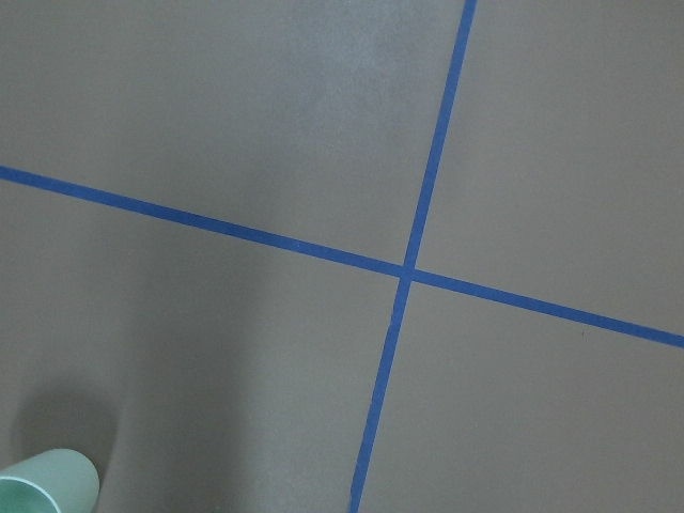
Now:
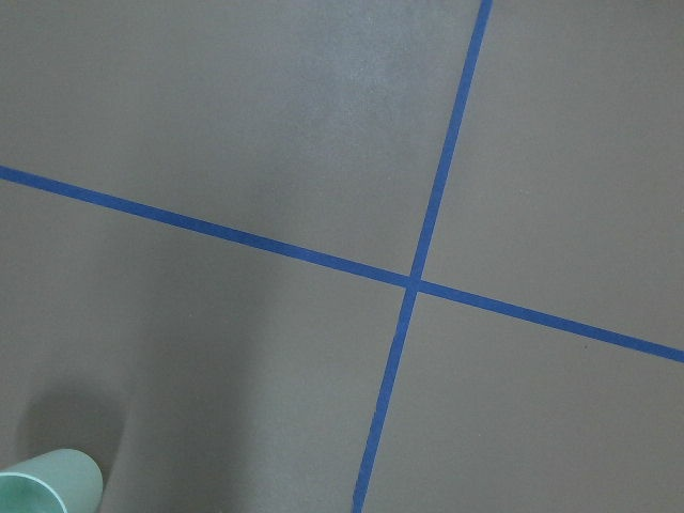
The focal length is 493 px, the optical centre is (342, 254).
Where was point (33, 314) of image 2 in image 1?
[20, 314]
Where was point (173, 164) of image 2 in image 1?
[157, 155]
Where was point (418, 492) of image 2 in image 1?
[416, 481]
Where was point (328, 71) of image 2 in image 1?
[315, 54]
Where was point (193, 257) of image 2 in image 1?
[182, 251]
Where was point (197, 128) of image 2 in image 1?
[180, 118]
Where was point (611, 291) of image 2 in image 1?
[609, 275]
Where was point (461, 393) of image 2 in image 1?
[457, 382]
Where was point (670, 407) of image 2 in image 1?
[668, 390]
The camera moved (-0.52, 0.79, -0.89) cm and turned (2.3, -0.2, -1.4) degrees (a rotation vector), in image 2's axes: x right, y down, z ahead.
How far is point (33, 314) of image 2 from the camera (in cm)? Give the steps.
Match in image 1: (20, 314)
Lens distortion: small
Corrected for the turn = (20, 314) rotated by (-2.3, 0.2, 1.4) degrees = (19, 326)
Disparity in x = 19 - 33 = -14 px
Pixels from centre = 19 - 342 = -323 px
Depth = (focal length * move right - pixels from centre * move ahead) / disparity = (493 * (-0.52) - (-323) * (-0.89)) / (-14) = (-256.36 - 287.47) / (-14) = -543.83 / (-14) = 38.8 cm
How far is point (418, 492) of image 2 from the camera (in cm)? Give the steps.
Match in image 1: (416, 481)
Lens distortion: small
Corrected for the turn = (416, 481) rotated by (-2.3, 0.2, 1.4) degrees = (413, 507)
Disparity in y = 507 - 492 = 15 px
Pixels from centre = 507 - 254 = 253 px
Depth = (focal length * move down - pixels from centre * move ahead) / disparity = (493 * 0.79 - 253 * (-0.89)) / 15 = (389.47 - (-225.17)) / 15 = 614.64 / 15 = 41.0 cm
